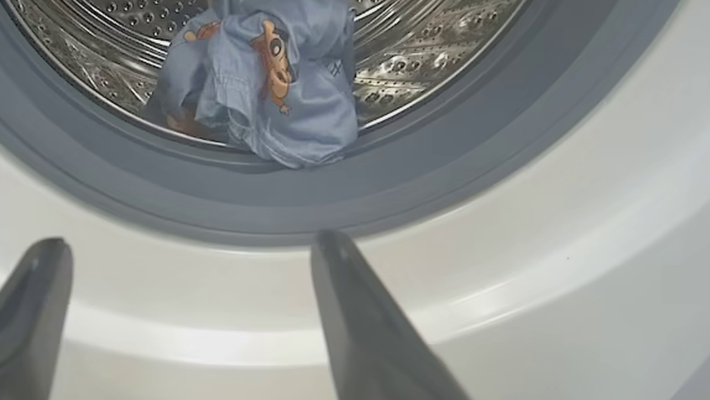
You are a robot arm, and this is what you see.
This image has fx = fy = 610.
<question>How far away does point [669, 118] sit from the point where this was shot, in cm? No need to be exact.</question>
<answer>The depth is 31 cm.</answer>
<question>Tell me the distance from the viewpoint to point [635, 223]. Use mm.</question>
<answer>Maybe 337 mm.</answer>
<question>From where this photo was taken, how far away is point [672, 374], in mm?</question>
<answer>About 423 mm from the camera.</answer>
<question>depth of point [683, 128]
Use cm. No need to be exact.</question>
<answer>Depth: 31 cm.</answer>
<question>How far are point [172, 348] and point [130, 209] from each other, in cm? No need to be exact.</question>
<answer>They're about 9 cm apart.</answer>
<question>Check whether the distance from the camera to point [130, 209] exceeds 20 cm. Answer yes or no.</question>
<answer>yes</answer>
